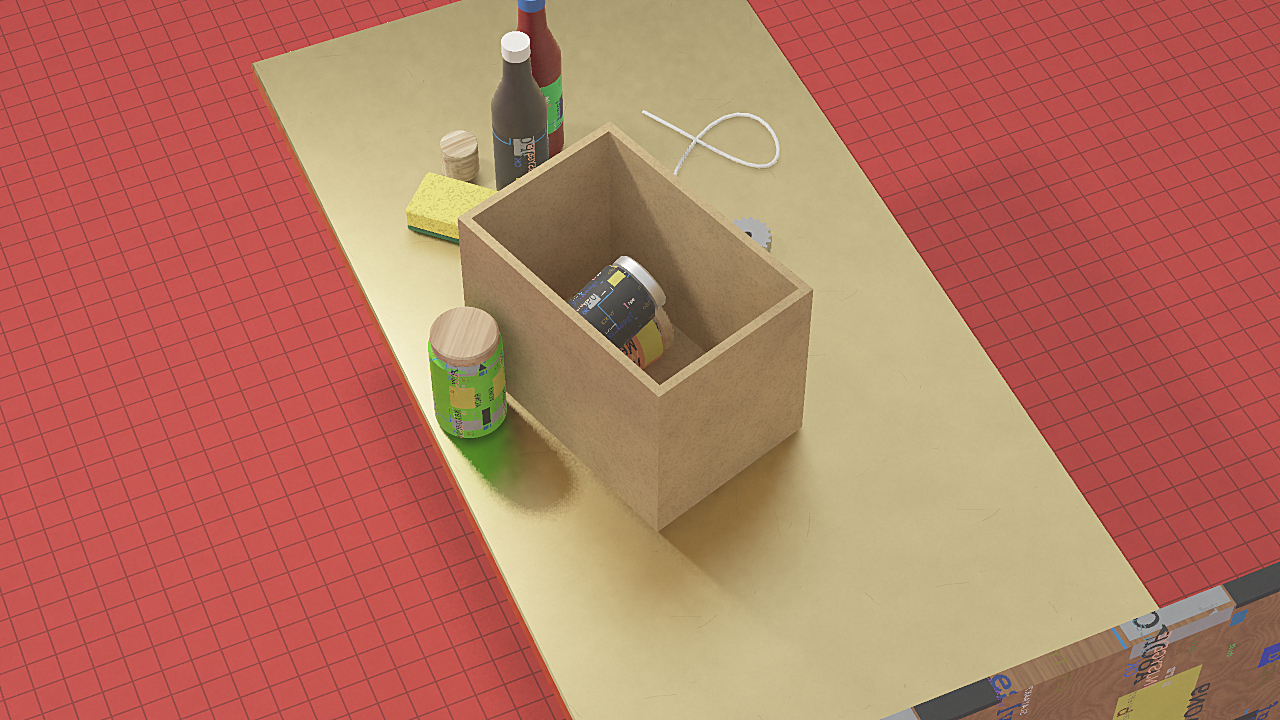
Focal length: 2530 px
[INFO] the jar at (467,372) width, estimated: 0.07 meters
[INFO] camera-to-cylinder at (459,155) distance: 2.80 meters
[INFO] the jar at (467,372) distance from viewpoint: 2.52 meters
